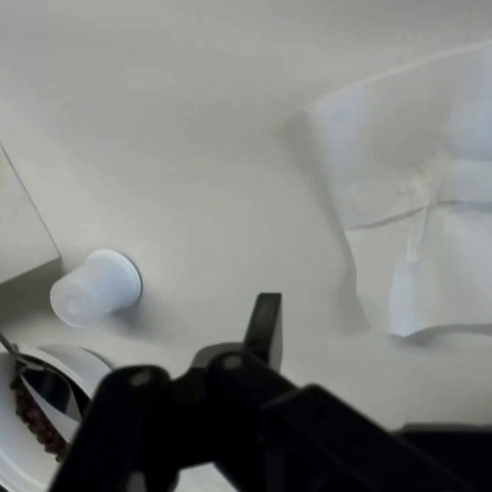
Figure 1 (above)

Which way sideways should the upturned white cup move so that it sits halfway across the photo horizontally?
right
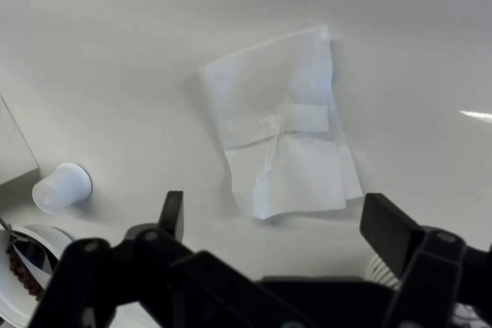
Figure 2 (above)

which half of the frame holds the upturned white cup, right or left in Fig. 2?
left
